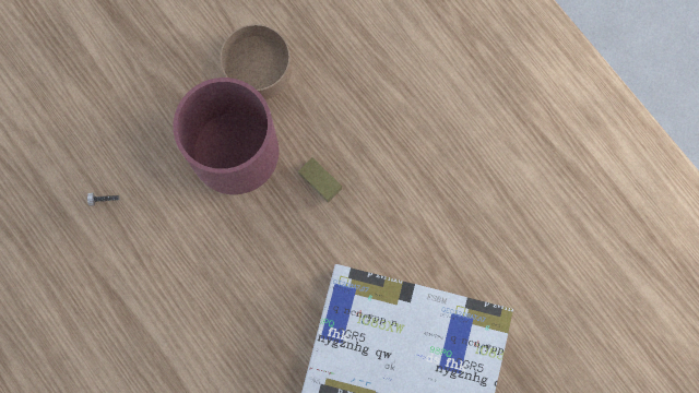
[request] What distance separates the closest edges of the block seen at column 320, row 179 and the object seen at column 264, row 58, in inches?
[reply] 3 inches
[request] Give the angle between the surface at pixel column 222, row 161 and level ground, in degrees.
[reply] 0 degrees
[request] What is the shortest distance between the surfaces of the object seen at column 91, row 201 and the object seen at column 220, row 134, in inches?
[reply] 3 inches
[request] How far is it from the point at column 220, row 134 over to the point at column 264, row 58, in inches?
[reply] 3 inches
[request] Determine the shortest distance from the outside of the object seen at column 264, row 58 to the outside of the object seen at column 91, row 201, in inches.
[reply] 6 inches
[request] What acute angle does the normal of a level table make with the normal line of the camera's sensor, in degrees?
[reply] 11 degrees
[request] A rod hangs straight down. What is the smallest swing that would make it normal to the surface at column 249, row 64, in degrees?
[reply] 0 degrees
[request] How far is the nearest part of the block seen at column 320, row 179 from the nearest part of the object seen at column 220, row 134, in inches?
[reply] 1 inch
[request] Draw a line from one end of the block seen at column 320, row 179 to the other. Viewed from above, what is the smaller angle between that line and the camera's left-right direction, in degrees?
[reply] 45 degrees
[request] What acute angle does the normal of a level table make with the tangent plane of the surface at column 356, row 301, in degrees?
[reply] 90 degrees
